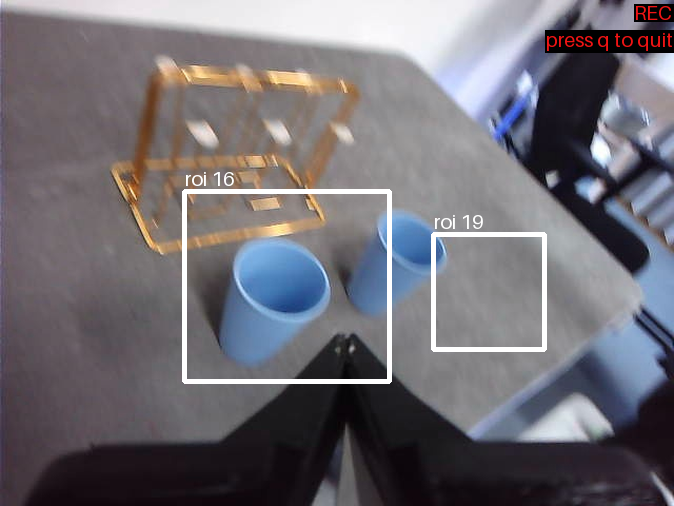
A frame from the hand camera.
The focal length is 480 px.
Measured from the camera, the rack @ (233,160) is 0.635 m away.
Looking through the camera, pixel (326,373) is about 0.105 m away.
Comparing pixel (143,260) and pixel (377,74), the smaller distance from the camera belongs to pixel (143,260).
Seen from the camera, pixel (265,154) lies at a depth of 0.669 m.
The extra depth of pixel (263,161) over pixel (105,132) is 0.088 m.
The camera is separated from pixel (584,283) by 0.806 m.
